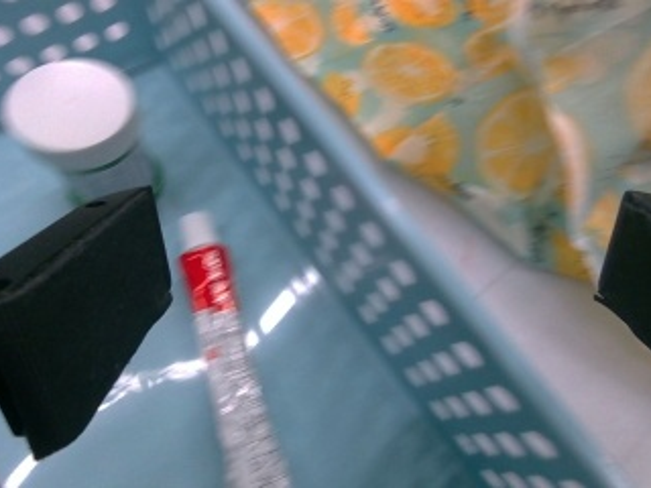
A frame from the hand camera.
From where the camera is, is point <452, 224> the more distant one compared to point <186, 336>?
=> Yes.
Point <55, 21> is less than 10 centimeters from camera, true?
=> No.
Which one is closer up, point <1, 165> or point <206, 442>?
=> Point <206, 442>.
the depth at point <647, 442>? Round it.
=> 18 centimeters.
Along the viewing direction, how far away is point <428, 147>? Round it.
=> 22 centimeters.
